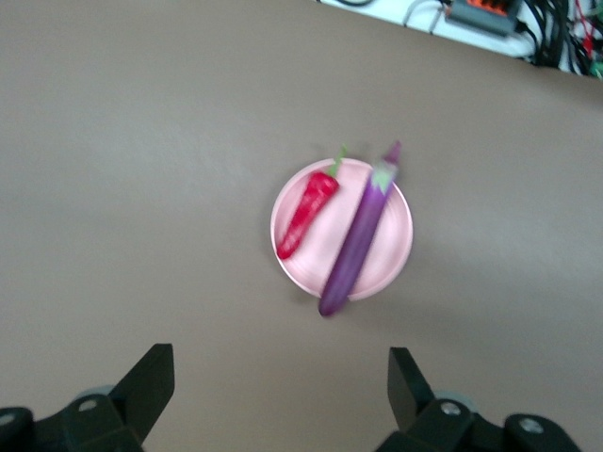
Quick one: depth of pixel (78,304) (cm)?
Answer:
Somewhere near 55.5 centimetres.
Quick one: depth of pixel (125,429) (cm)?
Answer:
Somewhere near 8.6 centimetres.
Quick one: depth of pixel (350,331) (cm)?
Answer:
Somewhere near 55.5 centimetres.
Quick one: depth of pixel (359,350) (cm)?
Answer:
Somewhere near 55.7 centimetres.
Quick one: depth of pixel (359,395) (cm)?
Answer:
Somewhere near 56.1 centimetres.
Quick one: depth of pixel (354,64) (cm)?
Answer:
Somewhere near 53.0 centimetres.
